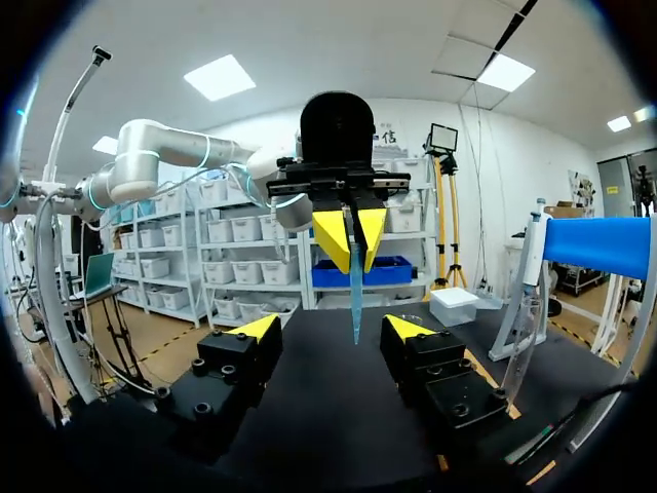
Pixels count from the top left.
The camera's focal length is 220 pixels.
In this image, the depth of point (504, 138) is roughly 2.1 m.
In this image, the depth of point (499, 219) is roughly 2.1 m.
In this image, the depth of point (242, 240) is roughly 2.0 m.
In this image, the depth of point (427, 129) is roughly 2.2 m.
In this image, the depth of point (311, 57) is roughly 1.5 m.
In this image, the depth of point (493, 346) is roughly 0.3 m.
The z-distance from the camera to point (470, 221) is 2.2 m.
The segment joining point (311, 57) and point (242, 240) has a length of 1.9 m.
